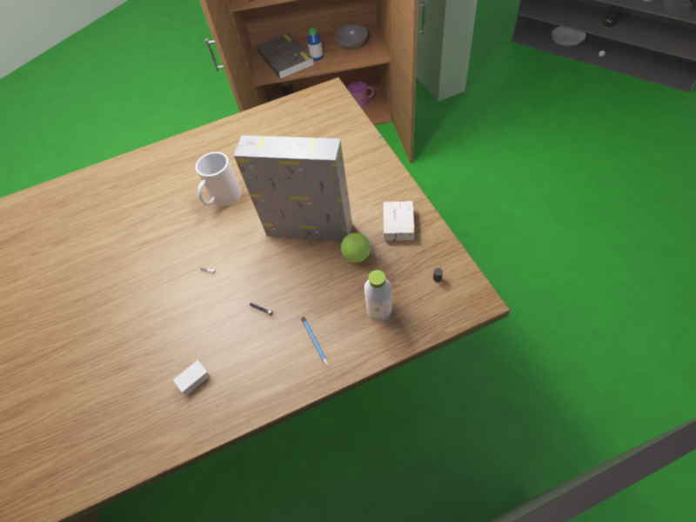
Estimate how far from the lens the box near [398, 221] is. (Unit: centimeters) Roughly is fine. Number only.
102
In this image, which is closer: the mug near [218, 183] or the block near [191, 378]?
block
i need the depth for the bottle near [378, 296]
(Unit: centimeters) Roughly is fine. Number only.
84
